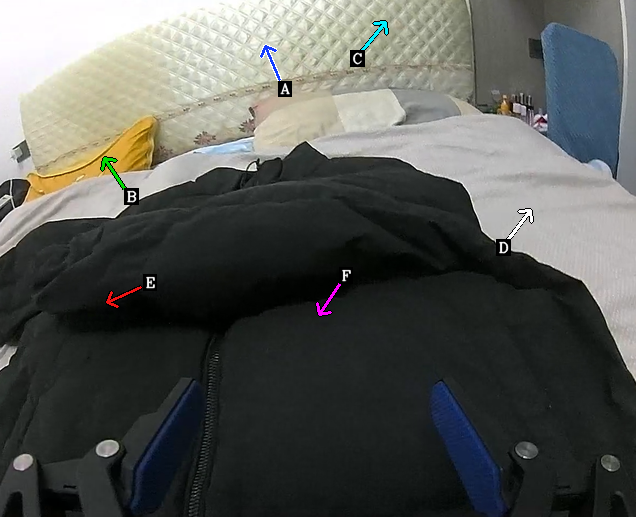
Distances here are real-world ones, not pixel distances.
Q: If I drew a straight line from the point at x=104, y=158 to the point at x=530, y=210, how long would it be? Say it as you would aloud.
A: One hundred twelve centimetres
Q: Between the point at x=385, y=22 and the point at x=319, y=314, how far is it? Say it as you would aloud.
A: One hundred seven centimetres
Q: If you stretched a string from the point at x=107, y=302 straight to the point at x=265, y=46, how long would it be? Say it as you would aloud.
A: One hundred one centimetres
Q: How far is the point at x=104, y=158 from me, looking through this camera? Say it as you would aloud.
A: Eighty-seven centimetres
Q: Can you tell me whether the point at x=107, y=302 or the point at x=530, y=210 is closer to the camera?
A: The point at x=107, y=302
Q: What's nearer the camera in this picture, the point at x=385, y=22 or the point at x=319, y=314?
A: The point at x=319, y=314
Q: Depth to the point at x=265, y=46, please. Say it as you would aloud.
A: Ninety-one centimetres
